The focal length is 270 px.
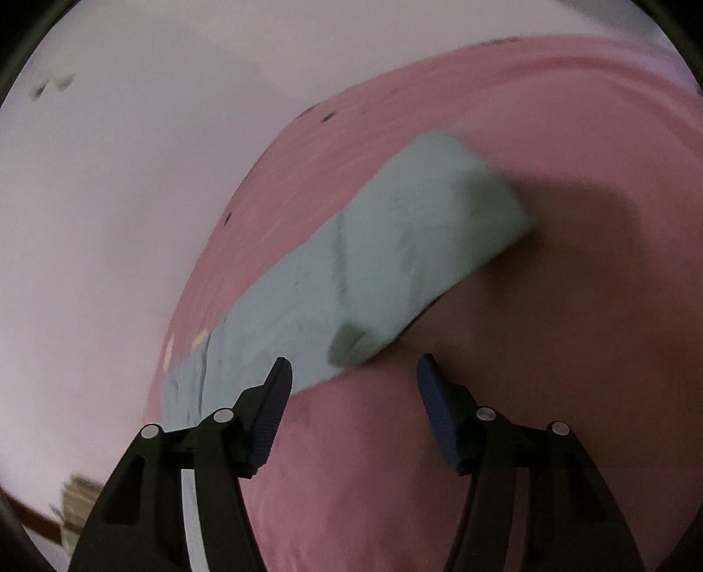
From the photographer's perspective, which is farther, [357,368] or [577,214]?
[357,368]

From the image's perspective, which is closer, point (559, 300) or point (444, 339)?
point (559, 300)

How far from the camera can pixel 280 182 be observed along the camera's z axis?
1.400 feet

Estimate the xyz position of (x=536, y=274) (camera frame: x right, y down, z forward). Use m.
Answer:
(0.084, -0.010, 0.104)

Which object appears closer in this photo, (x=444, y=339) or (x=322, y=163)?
(x=444, y=339)

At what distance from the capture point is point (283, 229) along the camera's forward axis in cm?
32.2

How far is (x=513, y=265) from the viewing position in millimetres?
114

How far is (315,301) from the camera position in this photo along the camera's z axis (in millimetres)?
208

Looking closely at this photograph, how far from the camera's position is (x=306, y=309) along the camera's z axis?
212 mm

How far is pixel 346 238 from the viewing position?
21.0 cm

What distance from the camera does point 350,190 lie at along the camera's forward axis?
24.9cm

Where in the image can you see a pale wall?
(132, 177)

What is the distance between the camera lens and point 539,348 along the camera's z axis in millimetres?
92

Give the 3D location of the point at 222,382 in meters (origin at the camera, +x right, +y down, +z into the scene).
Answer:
(-0.149, 0.097, 0.271)

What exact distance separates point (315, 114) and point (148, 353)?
85.6 centimetres

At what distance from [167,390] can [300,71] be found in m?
0.76

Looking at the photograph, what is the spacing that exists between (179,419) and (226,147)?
699 mm

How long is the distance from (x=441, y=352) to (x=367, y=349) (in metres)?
0.05
